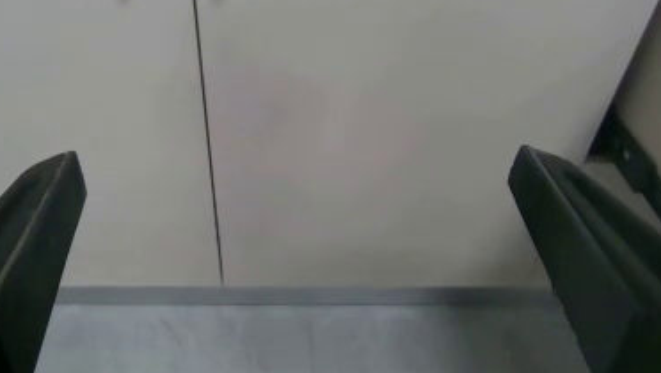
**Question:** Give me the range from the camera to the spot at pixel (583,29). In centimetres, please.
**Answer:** About 56.5 centimetres.

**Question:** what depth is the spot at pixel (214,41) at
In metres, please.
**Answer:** Around 0.535 metres.

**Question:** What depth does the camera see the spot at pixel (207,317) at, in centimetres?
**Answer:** Roughly 90.3 centimetres.

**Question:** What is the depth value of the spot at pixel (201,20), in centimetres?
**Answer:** It's about 51.9 centimetres away.

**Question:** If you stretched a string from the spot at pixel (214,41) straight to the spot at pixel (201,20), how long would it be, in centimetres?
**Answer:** Close to 2.4 centimetres.

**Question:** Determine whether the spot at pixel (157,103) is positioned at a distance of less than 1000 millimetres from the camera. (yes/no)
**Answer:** yes

